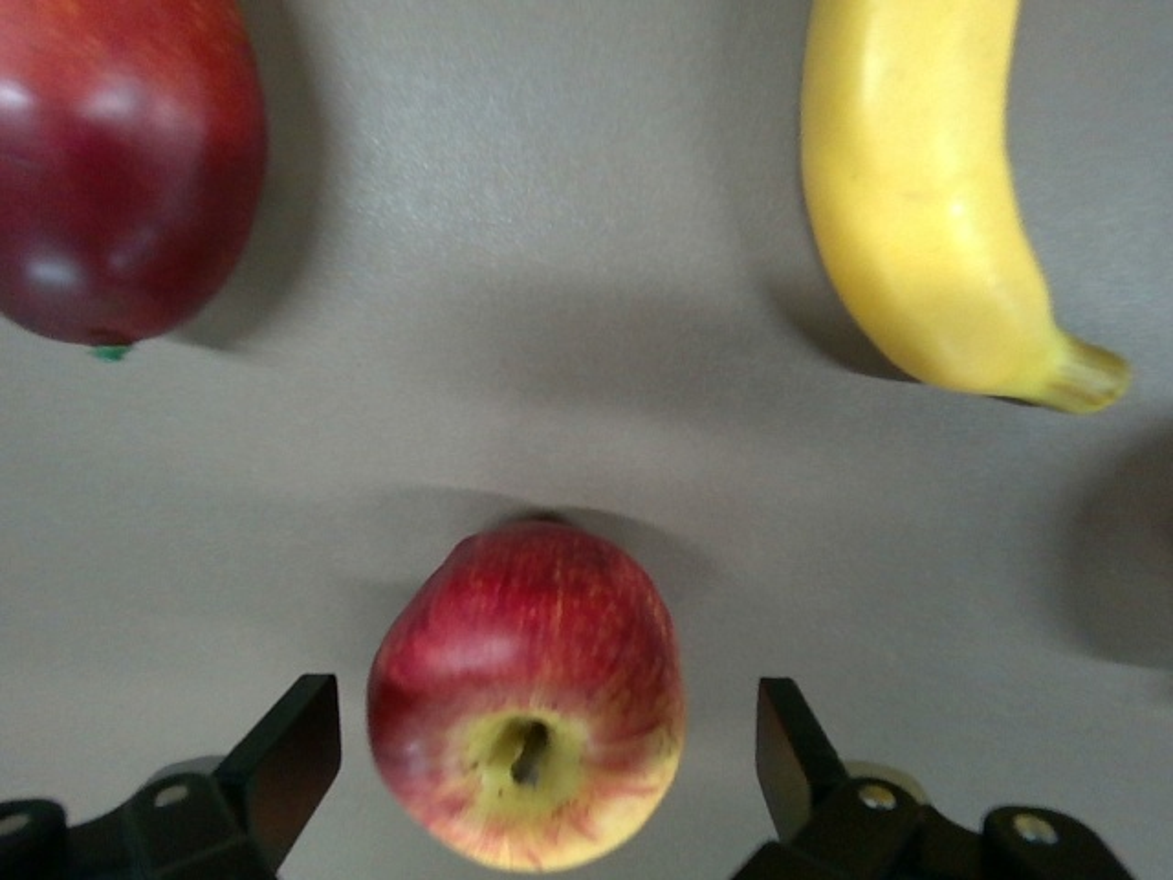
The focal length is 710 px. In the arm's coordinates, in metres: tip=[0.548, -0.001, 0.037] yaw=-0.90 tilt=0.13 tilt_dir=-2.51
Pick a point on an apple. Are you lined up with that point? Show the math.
Apple: pixel (528, 717)
Spot straight below the gripper: (547, 716)
Gap right in the image ≈ -0.002 m
Gap up in the image ≈ 0.010 m
Image right, in the arm's axes = (cos(yaw), sin(yaw)) = (cos(-0.90), sin(-0.90)) = (0.622, -0.783)
Image up, in the arm's axes = (-sin(yaw), cos(yaw)) = (0.783, 0.622)
Move = gap right × image right + gap up × image up = -0.002 × (0.622, -0.783) + 0.010 × (0.783, 0.622) = (0.007, 0.008) m
Goal = tip + move = (0.548, -0.001) + (0.007, 0.008) = (0.555, 0.007) m
Length of the move = √(0.007² + 0.008²) = 0.011 m
Lined up (within 0.02 m)? 0.011 < 0.02, so yes
